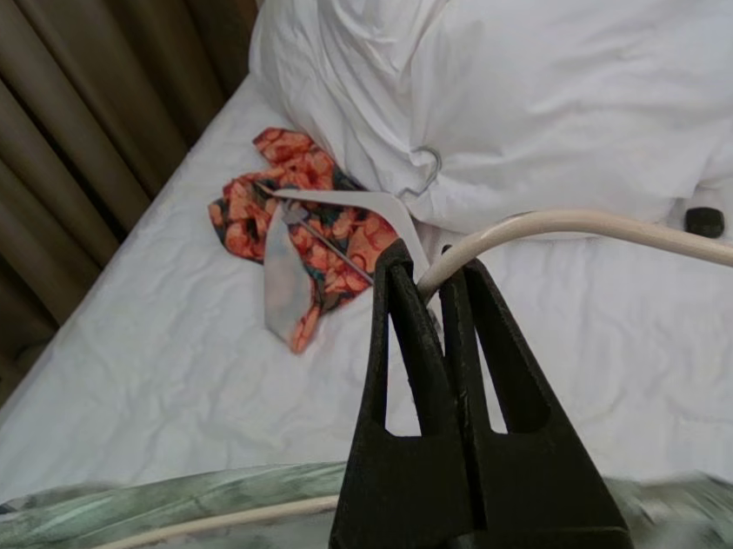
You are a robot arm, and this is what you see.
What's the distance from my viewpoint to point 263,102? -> 1263 millimetres.
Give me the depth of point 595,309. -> 822 millimetres.
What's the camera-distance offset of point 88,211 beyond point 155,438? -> 852 millimetres.
